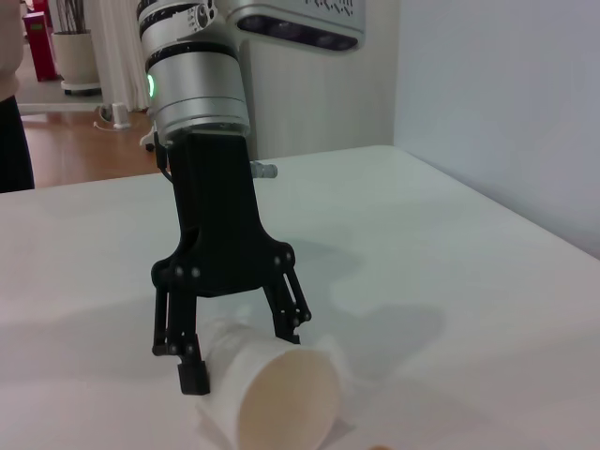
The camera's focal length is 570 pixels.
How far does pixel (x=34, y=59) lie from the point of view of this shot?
3524 mm

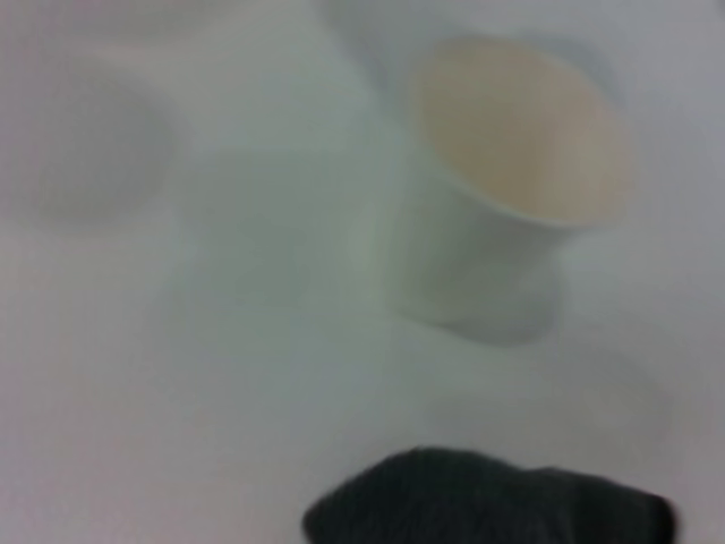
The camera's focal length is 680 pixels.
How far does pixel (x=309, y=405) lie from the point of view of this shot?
232 mm

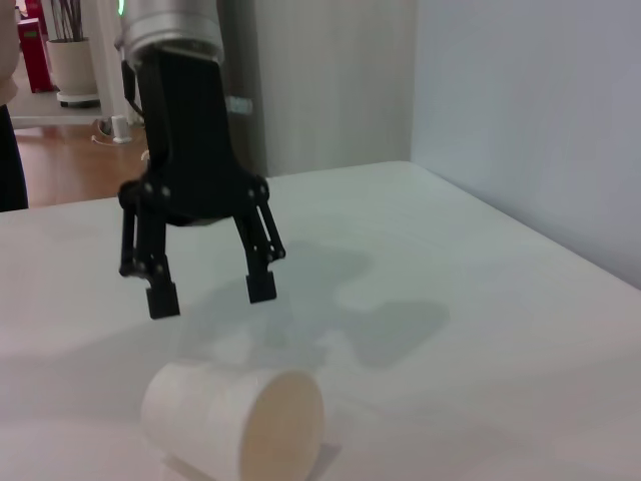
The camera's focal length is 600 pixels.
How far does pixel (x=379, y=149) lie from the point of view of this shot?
1142 mm

